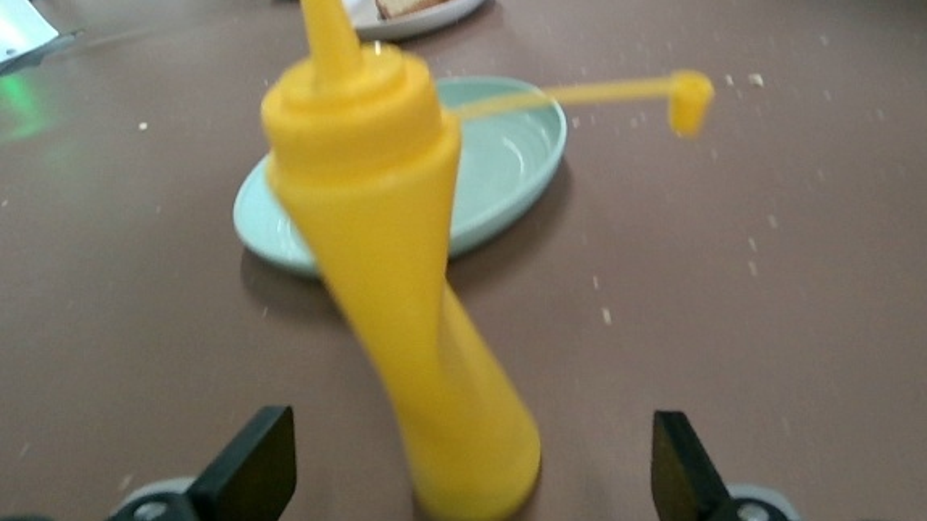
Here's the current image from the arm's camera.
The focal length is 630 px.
To center the plate seen at 510,160 on the gripper's axis, what sideways and vertical motion is required in cm?
Right by 0.7 centimetres, then up by 5.6 centimetres
What's the camera's distance to the yellow squeeze bottle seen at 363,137 in cm?
12.7 centimetres
How far is it, along the gripper's heading, from the fingertips to the plate seen at 510,160 in cm?
21.7 centimetres
Lining up with the yellow squeeze bottle — what's the left/right and up/down move for the gripper in cm?
Left by 2.1 centimetres, then up by 7.5 centimetres
